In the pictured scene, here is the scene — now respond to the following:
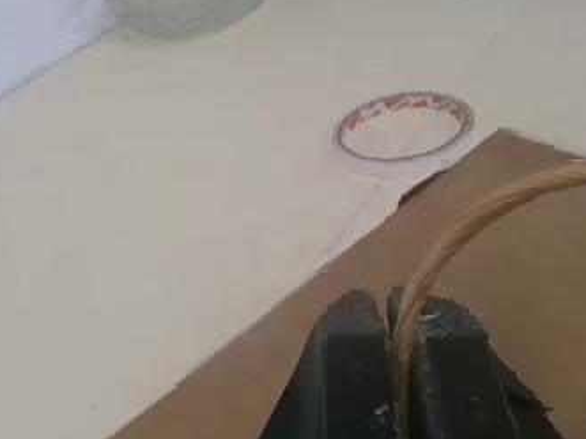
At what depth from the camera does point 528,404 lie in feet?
0.22

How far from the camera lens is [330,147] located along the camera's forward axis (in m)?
0.46

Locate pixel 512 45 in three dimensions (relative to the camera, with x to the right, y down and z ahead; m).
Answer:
(0.166, -0.131, 0.528)

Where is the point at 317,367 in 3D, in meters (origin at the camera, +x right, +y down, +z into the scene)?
(0.003, 0.015, 0.072)

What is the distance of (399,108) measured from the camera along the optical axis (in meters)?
0.48

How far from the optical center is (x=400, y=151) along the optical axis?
0.44 meters

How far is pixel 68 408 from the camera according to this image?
1.059 feet

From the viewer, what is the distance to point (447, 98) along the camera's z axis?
18.56 inches

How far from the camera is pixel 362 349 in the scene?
0.241ft

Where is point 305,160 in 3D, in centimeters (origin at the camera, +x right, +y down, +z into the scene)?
(0.8, -3.7, 45.5)

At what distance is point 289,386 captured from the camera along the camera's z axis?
0.07m

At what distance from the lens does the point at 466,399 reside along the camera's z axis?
0.220 ft
